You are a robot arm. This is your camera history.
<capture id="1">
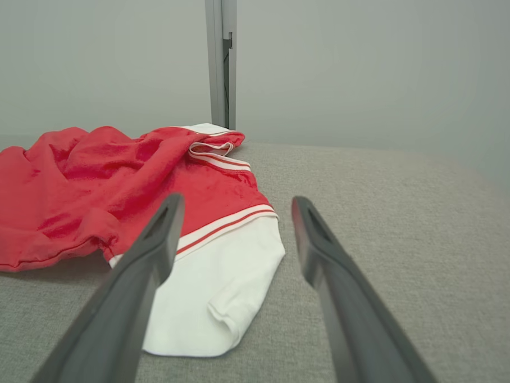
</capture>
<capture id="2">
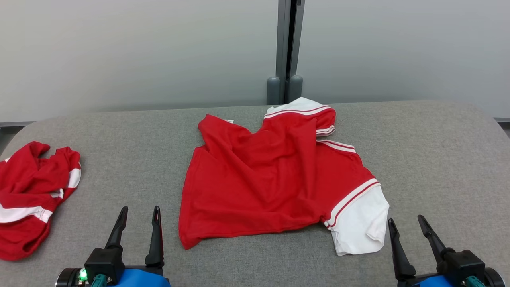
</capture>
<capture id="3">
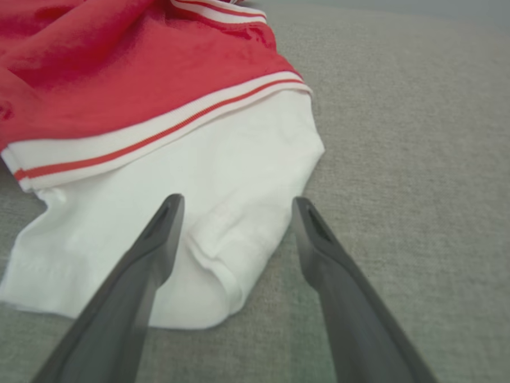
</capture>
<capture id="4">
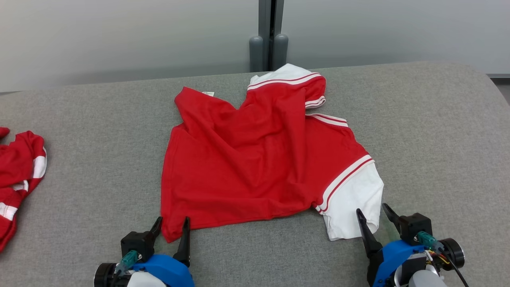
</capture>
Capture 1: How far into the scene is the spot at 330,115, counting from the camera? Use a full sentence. The spot at 330,115 is at a depth of 685 millimetres.
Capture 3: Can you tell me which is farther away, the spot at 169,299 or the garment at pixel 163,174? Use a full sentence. When the spot at 169,299 and the garment at pixel 163,174 are compared by camera distance, the farther is the garment at pixel 163,174.
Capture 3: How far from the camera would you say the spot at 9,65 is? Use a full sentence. The distance from the camera to the spot at 9,65 is 113 millimetres.
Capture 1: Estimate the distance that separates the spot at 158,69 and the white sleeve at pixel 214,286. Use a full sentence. Taking depth into account, the spot at 158,69 and the white sleeve at pixel 214,286 are 617 millimetres apart.
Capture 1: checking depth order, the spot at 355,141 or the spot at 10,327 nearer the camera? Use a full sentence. Checking the spot at 355,141 against the spot at 10,327, the one with less depth is the spot at 10,327.
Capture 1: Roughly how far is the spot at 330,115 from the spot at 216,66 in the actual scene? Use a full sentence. The distance separating the spot at 330,115 and the spot at 216,66 is roughly 301 millimetres.
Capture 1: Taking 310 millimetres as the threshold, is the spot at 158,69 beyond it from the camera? Yes
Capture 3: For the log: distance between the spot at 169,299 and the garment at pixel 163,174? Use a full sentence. As the crow flies, the spot at 169,299 to the garment at pixel 163,174 is 56 millimetres.
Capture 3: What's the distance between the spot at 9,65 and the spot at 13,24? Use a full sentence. The distance of the spot at 9,65 from the spot at 13,24 is about 117 millimetres.
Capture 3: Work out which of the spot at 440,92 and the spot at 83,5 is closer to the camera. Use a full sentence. Comparing the spot at 440,92 with the spot at 83,5, the nearer to the camera is the spot at 83,5.
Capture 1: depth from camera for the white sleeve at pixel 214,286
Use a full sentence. The white sleeve at pixel 214,286 has a depth from the camera of 201 millimetres.
